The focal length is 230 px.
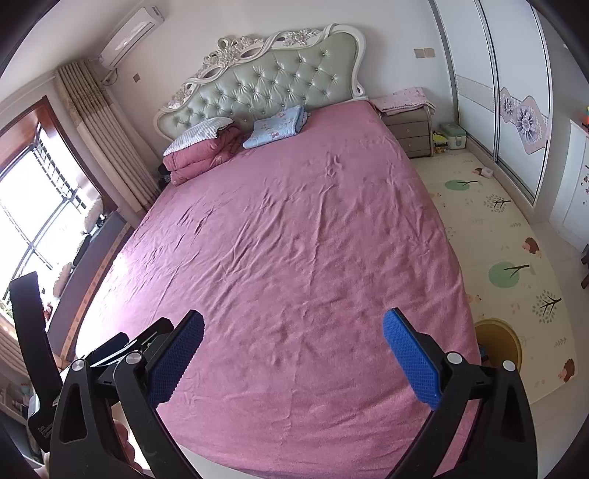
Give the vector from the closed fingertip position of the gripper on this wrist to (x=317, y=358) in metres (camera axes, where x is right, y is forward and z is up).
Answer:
(0.052, 0.310, -0.199)

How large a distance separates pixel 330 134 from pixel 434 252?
1004 mm

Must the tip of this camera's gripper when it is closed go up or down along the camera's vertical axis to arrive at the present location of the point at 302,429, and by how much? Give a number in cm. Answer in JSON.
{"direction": "down", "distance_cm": 31.9}

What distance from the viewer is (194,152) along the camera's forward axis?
154.5 cm

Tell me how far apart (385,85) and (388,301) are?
1929mm

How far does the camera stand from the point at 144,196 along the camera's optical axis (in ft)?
6.648

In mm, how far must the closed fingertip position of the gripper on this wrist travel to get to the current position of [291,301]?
451

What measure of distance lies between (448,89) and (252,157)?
190.7 cm

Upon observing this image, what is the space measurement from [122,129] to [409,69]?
297.2cm

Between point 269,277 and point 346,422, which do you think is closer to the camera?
point 346,422

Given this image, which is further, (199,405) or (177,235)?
(177,235)

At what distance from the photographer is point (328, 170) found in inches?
36.56

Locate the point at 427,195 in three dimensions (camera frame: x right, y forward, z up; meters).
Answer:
(0.452, 0.652, 0.176)

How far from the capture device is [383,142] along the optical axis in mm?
935

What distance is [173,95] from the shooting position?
1.653 metres

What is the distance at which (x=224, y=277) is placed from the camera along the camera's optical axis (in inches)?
28.90

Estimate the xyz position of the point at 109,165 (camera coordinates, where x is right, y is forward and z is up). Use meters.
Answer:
(-1.848, 1.595, 0.828)

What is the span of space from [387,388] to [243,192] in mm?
1034

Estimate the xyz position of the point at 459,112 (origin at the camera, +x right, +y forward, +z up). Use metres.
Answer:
(1.533, 1.378, 1.243)

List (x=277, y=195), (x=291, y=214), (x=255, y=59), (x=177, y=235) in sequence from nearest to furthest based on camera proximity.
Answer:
(x=291, y=214), (x=277, y=195), (x=177, y=235), (x=255, y=59)

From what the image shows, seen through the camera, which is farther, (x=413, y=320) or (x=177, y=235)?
(x=177, y=235)

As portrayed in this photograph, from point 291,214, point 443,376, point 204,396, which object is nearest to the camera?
point 443,376

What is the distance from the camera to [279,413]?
377mm

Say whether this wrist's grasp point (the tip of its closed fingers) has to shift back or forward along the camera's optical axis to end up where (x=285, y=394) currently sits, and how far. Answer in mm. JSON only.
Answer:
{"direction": "forward", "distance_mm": 276}

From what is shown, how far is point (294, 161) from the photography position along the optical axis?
113.1 cm

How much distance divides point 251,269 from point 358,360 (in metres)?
0.435

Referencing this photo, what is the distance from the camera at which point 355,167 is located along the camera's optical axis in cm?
87.0
